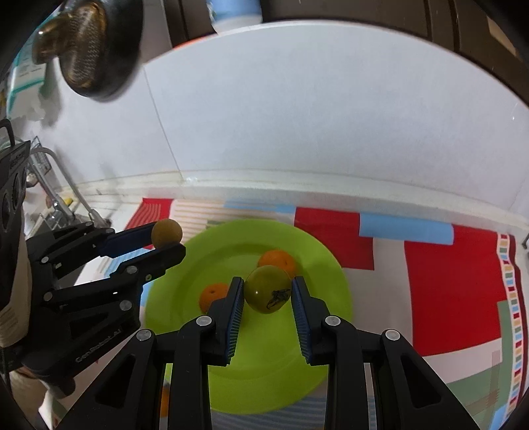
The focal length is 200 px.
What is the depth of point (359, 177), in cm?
23.4
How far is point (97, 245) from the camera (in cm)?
11.3
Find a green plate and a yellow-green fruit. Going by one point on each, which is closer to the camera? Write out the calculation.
Green plate: pixel (268, 375), depth ≈ 14.4 cm
Yellow-green fruit: pixel (267, 287), depth ≈ 10.5 cm
Comparison: 10.5 < 14.4
Closer to the camera: yellow-green fruit
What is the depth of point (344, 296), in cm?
17.7
